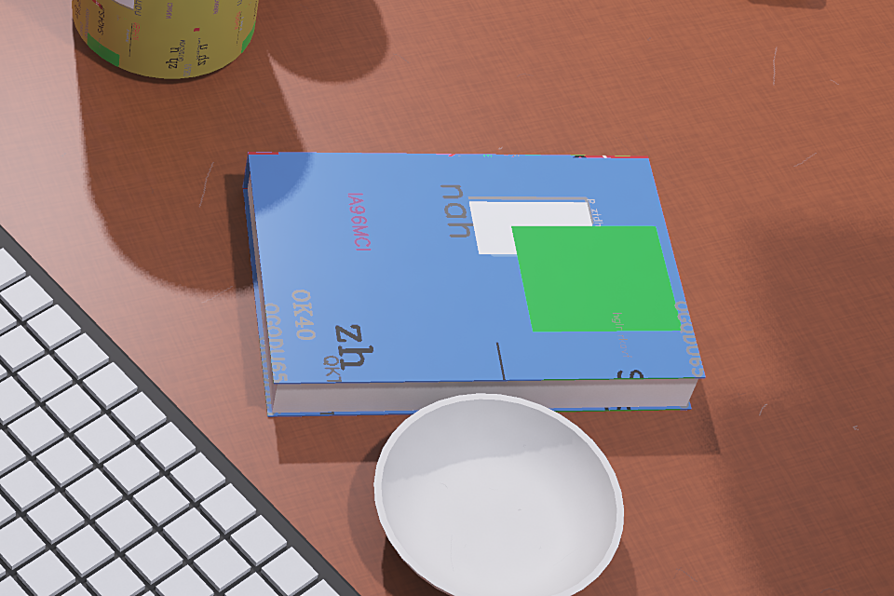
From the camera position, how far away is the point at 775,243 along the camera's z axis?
1.03 m

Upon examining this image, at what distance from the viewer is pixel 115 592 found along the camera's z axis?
0.83 meters

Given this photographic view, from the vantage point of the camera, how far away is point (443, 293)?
3.087ft

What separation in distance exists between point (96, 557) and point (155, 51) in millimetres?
273

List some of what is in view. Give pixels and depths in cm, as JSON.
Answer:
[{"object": "bowl", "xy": [498, 498], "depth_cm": 90.4}]

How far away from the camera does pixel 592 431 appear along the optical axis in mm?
940

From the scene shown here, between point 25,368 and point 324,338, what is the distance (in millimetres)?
126

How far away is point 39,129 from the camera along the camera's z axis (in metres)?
0.99

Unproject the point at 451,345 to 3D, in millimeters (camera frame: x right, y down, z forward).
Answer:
(2, 21, 924)

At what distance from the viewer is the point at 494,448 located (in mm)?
916

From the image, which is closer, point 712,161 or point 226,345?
point 226,345

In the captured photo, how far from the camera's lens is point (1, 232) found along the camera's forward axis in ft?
3.06

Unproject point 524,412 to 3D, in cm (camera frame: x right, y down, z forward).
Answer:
(3.3, 4.9, 91.4)

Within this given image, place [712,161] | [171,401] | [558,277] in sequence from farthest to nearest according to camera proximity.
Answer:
[712,161], [558,277], [171,401]

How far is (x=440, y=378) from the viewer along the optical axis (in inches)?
35.90

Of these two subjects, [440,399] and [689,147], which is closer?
[440,399]

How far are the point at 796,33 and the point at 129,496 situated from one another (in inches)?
18.16

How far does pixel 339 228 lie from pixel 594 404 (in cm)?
13.7
